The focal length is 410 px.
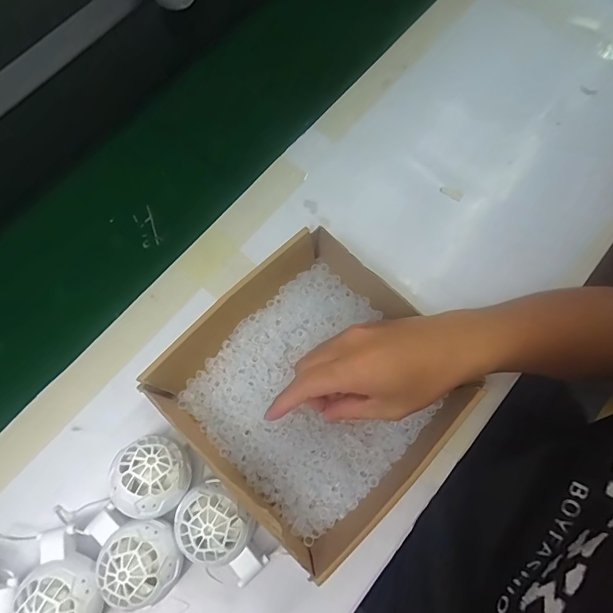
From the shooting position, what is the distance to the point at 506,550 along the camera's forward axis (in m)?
0.404

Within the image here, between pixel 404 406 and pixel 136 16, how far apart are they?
0.610 metres

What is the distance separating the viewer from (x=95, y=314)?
1.450ft

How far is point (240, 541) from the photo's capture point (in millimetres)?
319

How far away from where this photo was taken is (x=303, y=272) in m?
0.404

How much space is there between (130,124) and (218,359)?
476 millimetres

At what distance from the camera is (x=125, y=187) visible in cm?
71.0

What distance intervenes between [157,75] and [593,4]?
61.9 cm

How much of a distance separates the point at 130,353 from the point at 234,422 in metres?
0.131

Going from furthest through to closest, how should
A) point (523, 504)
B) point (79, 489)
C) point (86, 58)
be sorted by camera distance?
point (86, 58)
point (523, 504)
point (79, 489)

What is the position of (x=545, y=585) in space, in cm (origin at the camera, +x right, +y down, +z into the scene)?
(15.6, 18.2, 26.8)

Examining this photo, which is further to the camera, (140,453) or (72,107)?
(72,107)

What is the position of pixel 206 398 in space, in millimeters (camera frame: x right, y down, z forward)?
(-92, 85, 379)

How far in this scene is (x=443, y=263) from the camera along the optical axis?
0.615 m

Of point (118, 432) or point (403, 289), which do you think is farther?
point (403, 289)

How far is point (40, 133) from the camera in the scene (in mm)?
678

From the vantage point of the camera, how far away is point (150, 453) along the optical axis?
12.89 inches

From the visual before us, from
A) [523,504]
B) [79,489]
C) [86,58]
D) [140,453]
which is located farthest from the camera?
[86,58]

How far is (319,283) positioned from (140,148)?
452 mm

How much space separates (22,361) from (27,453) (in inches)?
3.81

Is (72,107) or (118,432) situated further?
(72,107)

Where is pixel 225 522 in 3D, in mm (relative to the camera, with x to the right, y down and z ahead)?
(-61, 165, 313)

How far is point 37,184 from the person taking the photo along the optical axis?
73.0cm
